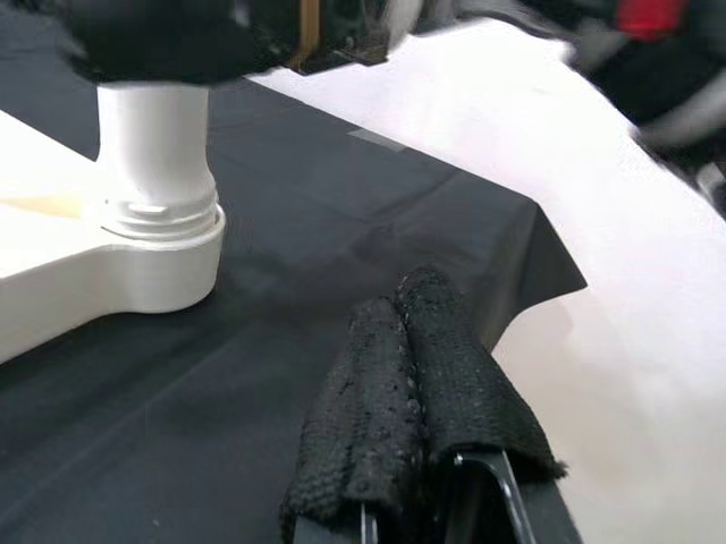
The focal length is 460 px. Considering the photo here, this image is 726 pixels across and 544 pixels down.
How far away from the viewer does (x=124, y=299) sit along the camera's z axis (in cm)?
19.9

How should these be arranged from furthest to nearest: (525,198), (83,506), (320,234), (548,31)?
(525,198), (320,234), (548,31), (83,506)

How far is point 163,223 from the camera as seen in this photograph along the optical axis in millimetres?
193

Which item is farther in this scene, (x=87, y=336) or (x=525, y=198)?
(x=525, y=198)

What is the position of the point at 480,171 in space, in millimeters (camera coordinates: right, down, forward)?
(124, -109, 508)

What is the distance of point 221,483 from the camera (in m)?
0.16

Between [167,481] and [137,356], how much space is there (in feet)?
0.19

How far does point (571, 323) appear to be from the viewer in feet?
1.72

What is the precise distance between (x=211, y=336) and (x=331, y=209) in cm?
16.2

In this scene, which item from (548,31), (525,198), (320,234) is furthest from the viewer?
(525,198)

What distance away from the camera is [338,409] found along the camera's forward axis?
0.06 metres

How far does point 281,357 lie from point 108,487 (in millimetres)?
81

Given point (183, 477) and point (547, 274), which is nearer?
point (183, 477)

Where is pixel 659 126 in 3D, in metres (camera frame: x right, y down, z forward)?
(0.116, -0.057, 0.182)

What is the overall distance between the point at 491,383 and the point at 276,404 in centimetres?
14.1

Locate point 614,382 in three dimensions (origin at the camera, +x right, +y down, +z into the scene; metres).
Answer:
(0.281, 0.127, 0.524)

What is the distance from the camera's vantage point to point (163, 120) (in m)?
0.17

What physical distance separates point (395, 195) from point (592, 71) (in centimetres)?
22.5

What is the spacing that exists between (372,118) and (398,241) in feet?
0.85

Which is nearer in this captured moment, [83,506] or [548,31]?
[83,506]

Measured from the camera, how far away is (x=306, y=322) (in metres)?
0.23

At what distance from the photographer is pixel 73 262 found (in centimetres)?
17.9

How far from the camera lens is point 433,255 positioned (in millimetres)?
320
